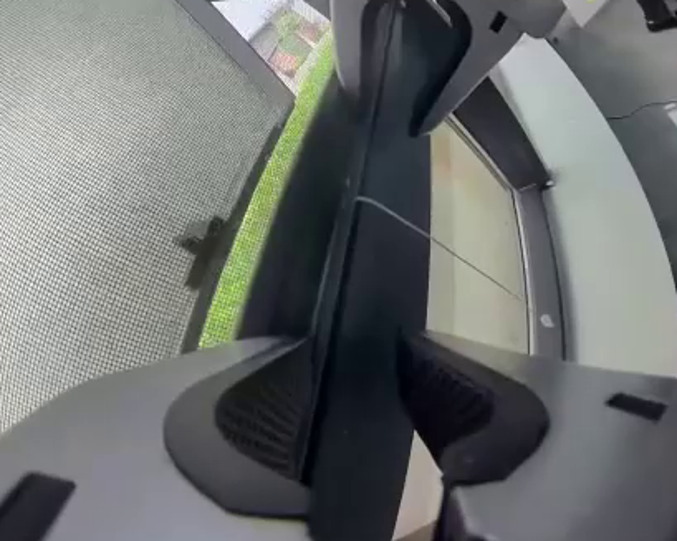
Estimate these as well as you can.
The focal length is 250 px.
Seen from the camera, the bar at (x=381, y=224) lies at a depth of 13.0 centimetres.
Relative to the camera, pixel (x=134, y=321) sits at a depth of 31.1 centimetres.
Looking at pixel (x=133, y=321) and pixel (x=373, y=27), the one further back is pixel (x=133, y=321).
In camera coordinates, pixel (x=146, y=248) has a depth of 32.1 centimetres.
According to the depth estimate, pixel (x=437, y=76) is 11.5 centimetres from the camera.
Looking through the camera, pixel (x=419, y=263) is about 14.9 centimetres away.
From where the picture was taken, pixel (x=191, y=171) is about 36.6 centimetres away.
